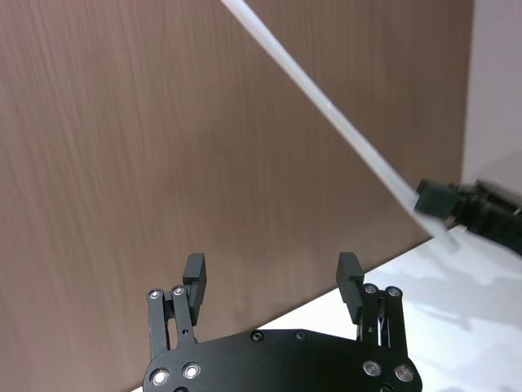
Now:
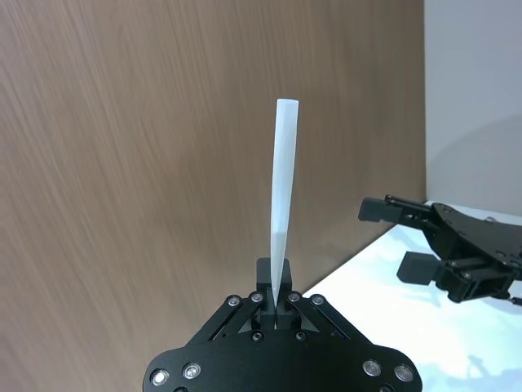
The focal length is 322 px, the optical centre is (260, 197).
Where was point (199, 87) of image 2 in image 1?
[230, 57]
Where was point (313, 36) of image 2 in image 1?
[354, 25]
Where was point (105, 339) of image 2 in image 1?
[99, 304]
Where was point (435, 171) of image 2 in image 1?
hidden
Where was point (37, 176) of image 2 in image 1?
[53, 117]
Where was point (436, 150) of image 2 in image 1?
[475, 169]
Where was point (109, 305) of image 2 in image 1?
[108, 269]
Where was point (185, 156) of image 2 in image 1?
[207, 125]
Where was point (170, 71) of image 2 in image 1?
[203, 35]
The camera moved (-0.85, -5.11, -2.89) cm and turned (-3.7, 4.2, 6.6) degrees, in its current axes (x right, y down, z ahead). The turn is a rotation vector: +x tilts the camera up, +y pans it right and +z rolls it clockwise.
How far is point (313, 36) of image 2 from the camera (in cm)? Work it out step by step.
Same point in image 1: (354, 25)
Lens distortion: small
With the camera's turn undone = (354, 25) rotated by (3.7, -4.2, -6.6) degrees = (310, -8)
Parallax in y = -8 − 36 = -44 px
Pixels from centre = -8 − 197 = -205 px
Depth = (focal length × move down − pixels from centre × move ahead) ÷ parallax = (322 × (-5.11) − (-205) × (-2.89)) ÷ (-44) = (-1645.42 − 592.45) ÷ (-44) = -2237.87 ÷ (-44) = 50.9 cm
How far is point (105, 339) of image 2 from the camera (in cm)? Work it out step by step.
Same point in image 1: (99, 304)
Lens distortion: small
With the camera's turn undone = (99, 304) rotated by (3.7, -4.2, -6.6) degrees = (85, 304)
Parallax in y = 304 − 339 = -35 px
Pixels from centre = 304 − 197 = 107 px
Depth = (focal length × move down − pixels from centre × move ahead) ÷ parallax = (322 × (-5.11) − 107 × (-2.89)) ÷ (-35) = (-1645.42 − (-309.23)) ÷ (-35) = -1336.19 ÷ (-35) = 38.2 cm
